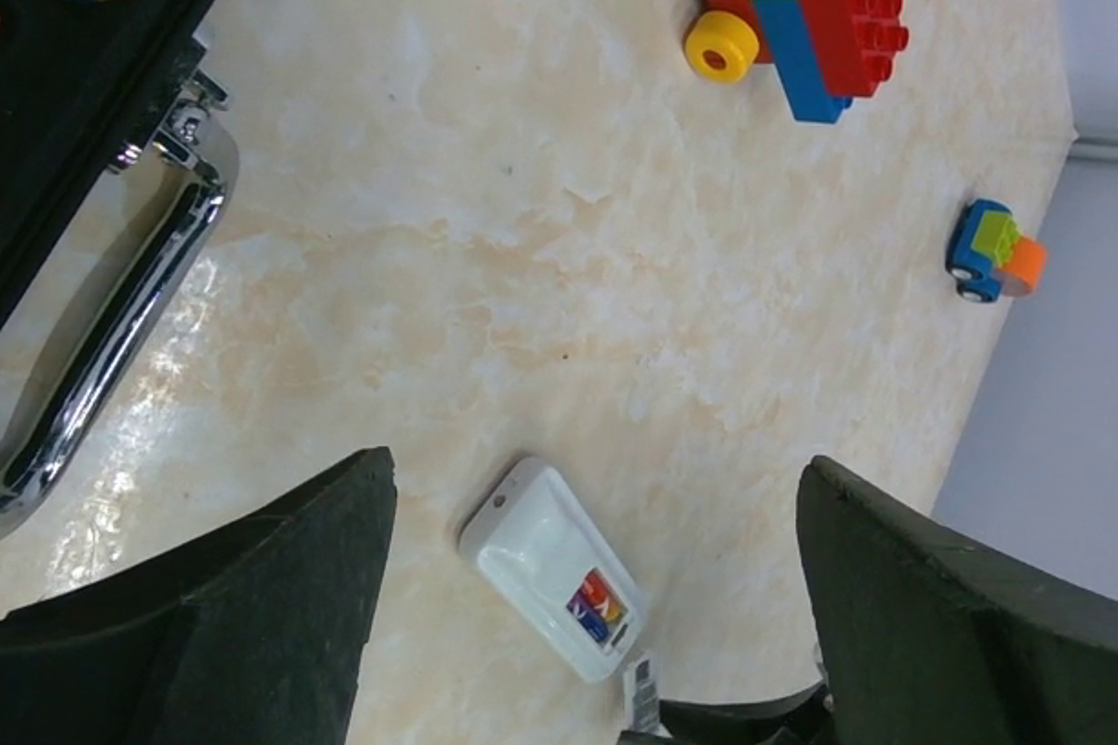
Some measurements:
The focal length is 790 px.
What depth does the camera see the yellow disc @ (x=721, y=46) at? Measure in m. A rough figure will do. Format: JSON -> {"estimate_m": 0.30}
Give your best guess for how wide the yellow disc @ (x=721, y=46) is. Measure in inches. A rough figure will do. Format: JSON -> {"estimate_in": 1}
